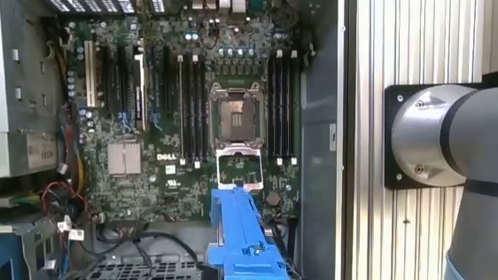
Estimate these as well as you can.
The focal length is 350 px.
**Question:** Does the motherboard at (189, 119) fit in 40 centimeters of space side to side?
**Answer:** Yes.

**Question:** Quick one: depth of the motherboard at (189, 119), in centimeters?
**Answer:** 49.4

